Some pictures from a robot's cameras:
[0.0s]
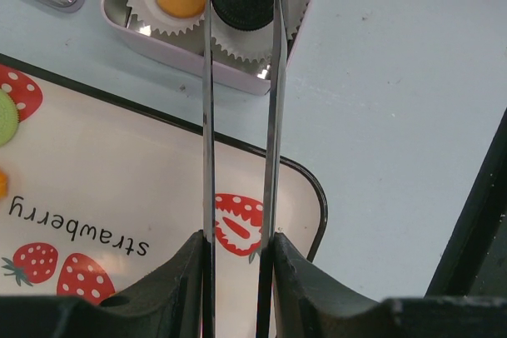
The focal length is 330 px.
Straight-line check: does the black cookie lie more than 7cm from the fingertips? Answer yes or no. yes
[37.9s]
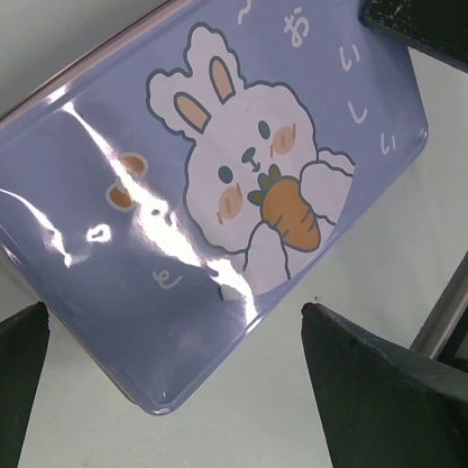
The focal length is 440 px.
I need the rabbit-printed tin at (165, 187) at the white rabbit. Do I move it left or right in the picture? right
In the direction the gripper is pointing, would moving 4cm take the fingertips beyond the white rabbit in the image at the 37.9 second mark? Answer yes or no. no
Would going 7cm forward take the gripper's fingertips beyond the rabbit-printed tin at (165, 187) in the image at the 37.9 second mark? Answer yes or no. yes
